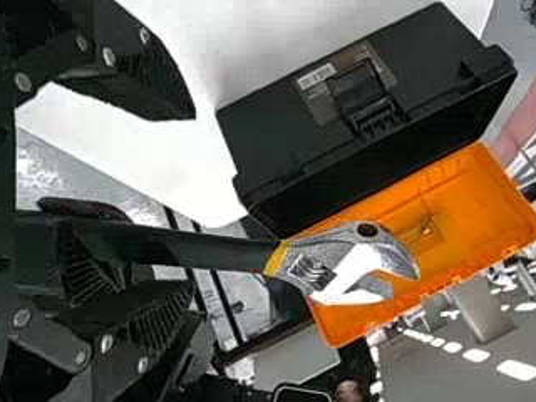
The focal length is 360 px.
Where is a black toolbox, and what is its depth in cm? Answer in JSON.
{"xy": [392, 103], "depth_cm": 41.2}
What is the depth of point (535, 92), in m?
3.178
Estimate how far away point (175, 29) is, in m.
0.341
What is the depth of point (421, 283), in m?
0.543
